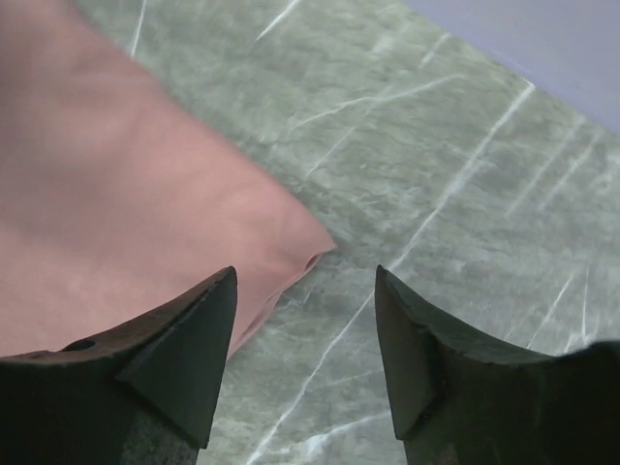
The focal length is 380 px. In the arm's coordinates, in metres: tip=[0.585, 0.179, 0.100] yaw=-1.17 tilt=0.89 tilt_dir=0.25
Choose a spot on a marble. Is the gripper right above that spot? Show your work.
Marble: at (449, 174)
Spot straight below the gripper: (289, 263)
Offset right in the picture ≈ 0.103 m
Offset up in the picture ≈ 0.054 m
Picture right, in the arm's axes = (cos(yaw), sin(yaw)) = (cos(-1.17), sin(-1.17)) = (0.390, -0.921)
Picture up, in the arm's axes = (-sin(yaw), cos(yaw)) = (0.921, 0.390)
Move = offset right × picture right + offset up × picture up = 0.103 × (0.390, -0.921) + 0.054 × (0.921, 0.390) = (0.090, -0.074) m
Target = tip + move = (0.585, 0.179) + (0.090, -0.074) = (0.675, 0.105) m
Distance to move = √(0.090² + (-0.074)²) = 0.117 m
Lined up (within 0.02 m)? 0.117 ≥ 0.02, so no
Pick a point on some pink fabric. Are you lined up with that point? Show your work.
Pink fabric: at (128, 202)
Spot straight below the gripper: (289, 263)
Offset right in the picture ≈ -0.087 m
Offset up in the picture ≈ 0.034 m
Picture right, in the arm's axes = (cos(yaw), sin(yaw)) = (cos(-1.17), sin(-1.17)) = (0.390, -0.921)
Picture up, in the arm's axes = (-sin(yaw), cos(yaw)) = (0.921, 0.390)
Move = offset right × picture right + offset up × picture up = -0.087 × (0.390, -0.921) + 0.034 × (0.921, 0.390) = (-0.003, 0.093) m
Target = tip + move = (0.585, 0.179) + (-0.003, 0.093) = (0.582, 0.272) m
Distance to move = √((-0.003)² + 0.093²) = 0.093 m
Lined up (within 0.02 m)? 0.093 ≥ 0.02, so no
